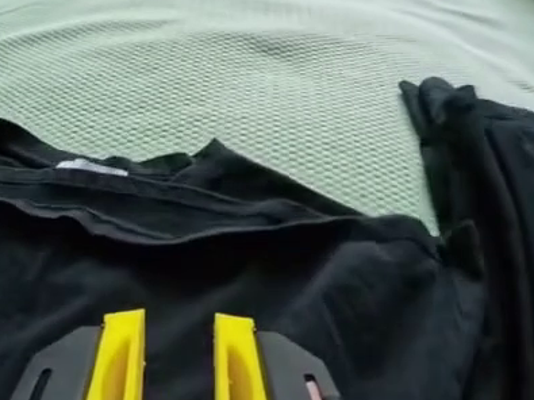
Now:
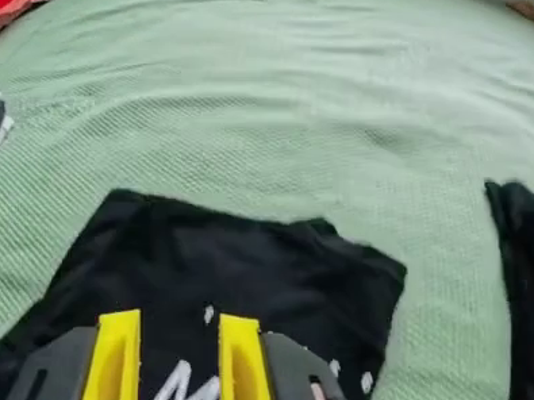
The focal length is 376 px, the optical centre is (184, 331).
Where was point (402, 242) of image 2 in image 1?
[290, 149]
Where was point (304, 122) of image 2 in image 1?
[178, 38]
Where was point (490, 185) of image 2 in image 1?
[405, 85]
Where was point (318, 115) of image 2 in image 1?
[195, 30]
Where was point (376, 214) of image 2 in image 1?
[257, 122]
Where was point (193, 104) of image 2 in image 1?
[57, 37]
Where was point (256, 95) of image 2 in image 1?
[127, 19]
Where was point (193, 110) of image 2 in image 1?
[55, 42]
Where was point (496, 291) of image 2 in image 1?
[419, 201]
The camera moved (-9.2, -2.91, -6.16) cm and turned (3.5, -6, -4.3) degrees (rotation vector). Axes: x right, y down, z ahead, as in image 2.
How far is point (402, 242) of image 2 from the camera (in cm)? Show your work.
Match in image 1: (290, 149)
Lens distortion: too large to triangulate
Estimated depth ≈ 31.7 cm
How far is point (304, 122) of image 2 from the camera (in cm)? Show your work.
Match in image 1: (178, 38)
Lens distortion: too large to triangulate
Estimated depth ≈ 39.1 cm
